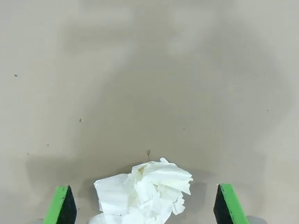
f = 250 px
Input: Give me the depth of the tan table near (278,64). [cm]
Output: 12.6 centimetres.
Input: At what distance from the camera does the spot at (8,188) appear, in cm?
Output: 15.2 centimetres.
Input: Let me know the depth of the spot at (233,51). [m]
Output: 0.124 metres.
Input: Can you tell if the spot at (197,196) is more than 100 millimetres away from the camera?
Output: Yes.
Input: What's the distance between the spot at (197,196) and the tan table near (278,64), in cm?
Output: 9.6 centimetres.
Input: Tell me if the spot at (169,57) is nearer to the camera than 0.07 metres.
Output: No.
